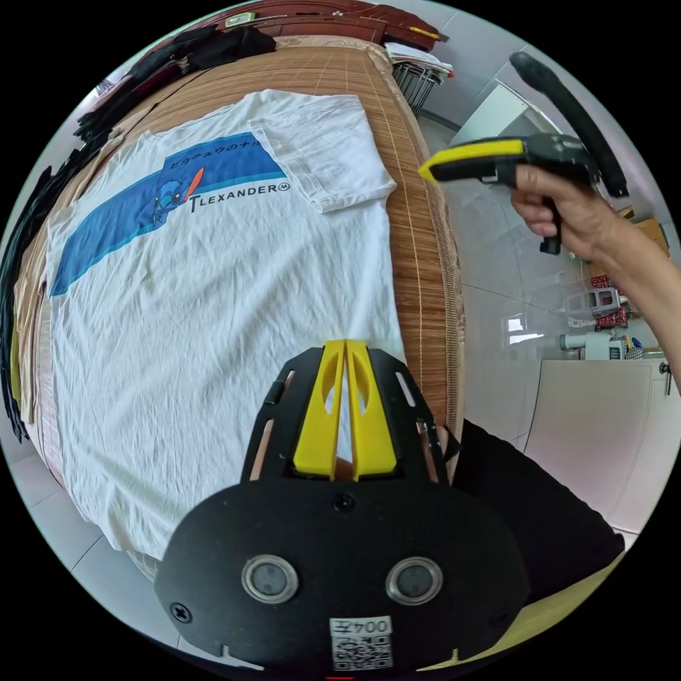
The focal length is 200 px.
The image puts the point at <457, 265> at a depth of 0.263 meters.
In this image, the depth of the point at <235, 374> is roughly 0.191 meters.
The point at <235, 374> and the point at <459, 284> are 0.310 meters apart.
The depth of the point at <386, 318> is 0.215 meters.
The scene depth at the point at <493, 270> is 1.118 meters.
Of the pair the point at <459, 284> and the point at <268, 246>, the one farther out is the point at <459, 284>.
